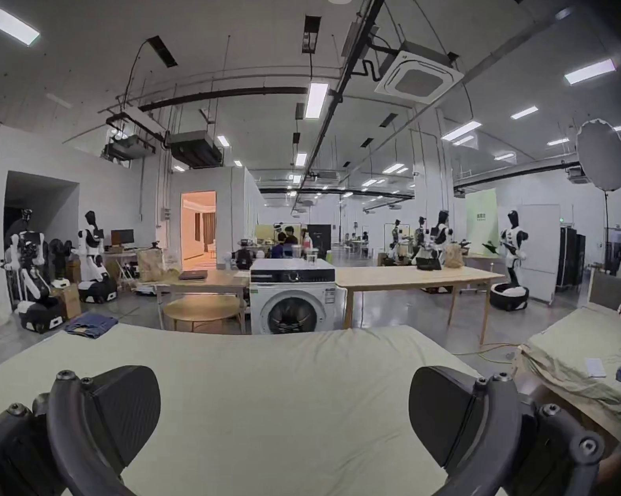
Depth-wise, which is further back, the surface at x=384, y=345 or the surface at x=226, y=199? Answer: surface at x=226, y=199
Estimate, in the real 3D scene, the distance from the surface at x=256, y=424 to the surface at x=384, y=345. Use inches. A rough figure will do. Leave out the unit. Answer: 27
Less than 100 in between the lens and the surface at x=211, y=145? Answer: No
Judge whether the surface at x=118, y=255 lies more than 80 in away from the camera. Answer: Yes
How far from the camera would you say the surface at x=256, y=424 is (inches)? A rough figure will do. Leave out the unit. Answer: 18
